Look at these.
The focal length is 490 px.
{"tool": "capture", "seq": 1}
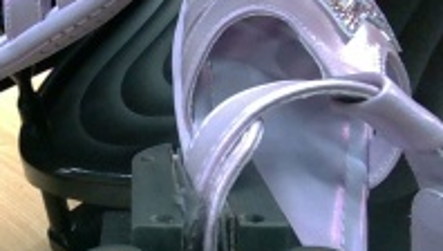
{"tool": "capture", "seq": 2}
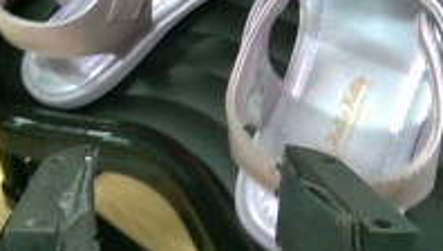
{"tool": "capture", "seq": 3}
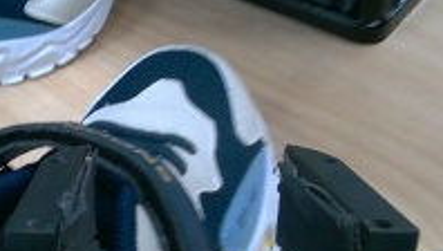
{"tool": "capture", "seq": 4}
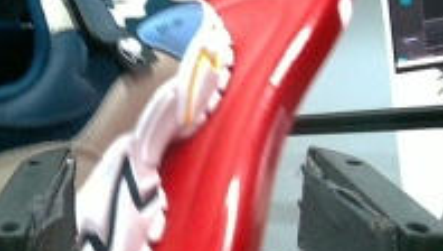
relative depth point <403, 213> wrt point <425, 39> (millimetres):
-1429
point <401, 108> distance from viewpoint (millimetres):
1018
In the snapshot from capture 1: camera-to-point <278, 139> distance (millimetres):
139
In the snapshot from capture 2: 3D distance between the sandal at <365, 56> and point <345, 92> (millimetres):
15
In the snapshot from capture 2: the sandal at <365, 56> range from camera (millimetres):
185
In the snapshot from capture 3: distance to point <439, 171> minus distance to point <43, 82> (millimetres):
-55
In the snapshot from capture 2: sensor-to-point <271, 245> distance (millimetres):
159
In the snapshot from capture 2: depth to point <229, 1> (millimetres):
230
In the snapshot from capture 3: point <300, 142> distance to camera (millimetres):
243
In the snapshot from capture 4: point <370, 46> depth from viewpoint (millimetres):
1569
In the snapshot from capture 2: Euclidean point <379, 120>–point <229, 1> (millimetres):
93
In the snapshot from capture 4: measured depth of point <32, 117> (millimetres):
173
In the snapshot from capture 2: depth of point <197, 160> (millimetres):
187
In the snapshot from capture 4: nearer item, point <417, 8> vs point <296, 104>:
point <296, 104>
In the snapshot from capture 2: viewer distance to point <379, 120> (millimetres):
174
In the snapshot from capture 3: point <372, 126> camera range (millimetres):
247
